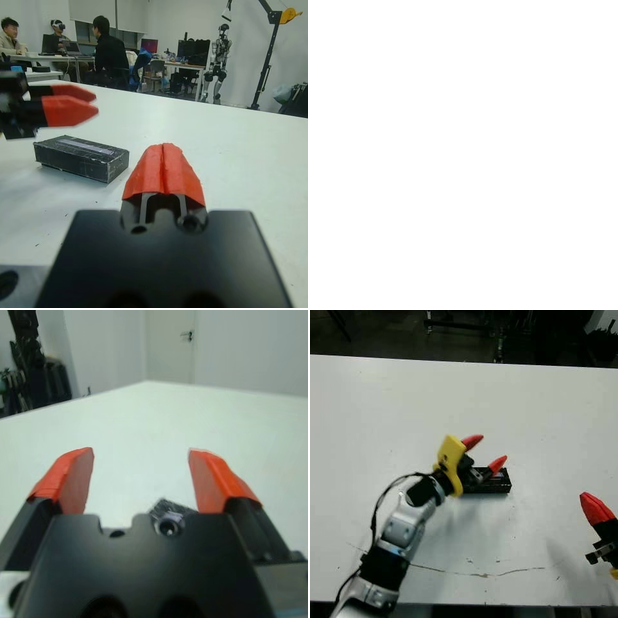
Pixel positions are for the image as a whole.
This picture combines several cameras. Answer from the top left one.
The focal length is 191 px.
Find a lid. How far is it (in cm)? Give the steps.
Pixel: (81, 158)
Edges: (34, 145), (125, 168)
Apparent span = √((125 − 34)² + (168 − 145)²) = 94 px
Real span ≈ 12.1 cm
Distance = focal length × real span / apparent span = 191 × 12.1 / 94 = 24.6 cm
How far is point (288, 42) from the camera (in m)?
2.338
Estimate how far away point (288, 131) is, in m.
0.457
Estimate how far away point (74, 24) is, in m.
2.807
